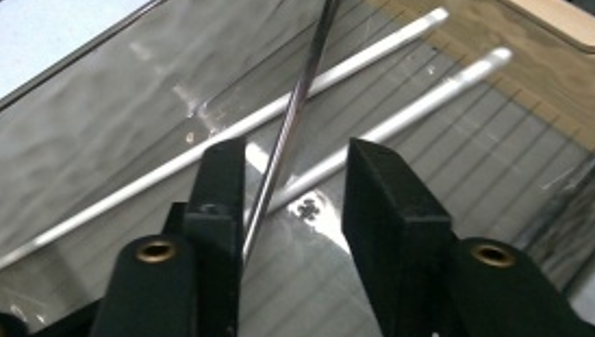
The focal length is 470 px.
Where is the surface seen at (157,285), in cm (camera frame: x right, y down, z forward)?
(-1.8, 1.5, 6.1)

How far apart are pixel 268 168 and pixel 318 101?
0.044 metres

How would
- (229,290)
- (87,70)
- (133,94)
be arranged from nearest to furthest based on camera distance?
(229,290) < (87,70) < (133,94)

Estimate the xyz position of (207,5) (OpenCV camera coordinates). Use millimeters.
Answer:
(-36, -65, 183)

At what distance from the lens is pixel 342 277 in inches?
7.70

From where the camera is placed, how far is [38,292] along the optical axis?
188mm

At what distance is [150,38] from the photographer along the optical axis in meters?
0.172

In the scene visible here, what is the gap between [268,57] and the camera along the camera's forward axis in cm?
24.2

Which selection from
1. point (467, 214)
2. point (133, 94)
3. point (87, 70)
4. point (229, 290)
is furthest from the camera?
point (467, 214)

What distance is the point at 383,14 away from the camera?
0.254m

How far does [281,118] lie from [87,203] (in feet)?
0.316

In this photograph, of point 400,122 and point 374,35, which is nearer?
point 400,122

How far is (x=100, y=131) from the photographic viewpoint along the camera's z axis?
0.187 m

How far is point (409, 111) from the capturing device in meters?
0.226

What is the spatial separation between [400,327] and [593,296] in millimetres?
154

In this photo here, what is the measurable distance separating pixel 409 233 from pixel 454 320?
1.4cm

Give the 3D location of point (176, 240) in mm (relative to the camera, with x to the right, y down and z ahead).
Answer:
(-18, 11, 71)

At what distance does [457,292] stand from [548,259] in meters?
0.155

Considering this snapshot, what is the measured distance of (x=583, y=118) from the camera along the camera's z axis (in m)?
0.224

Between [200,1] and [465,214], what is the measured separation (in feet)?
0.459

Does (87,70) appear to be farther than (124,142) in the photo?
No

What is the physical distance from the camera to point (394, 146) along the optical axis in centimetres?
22.0

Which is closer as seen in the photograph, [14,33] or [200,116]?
[200,116]
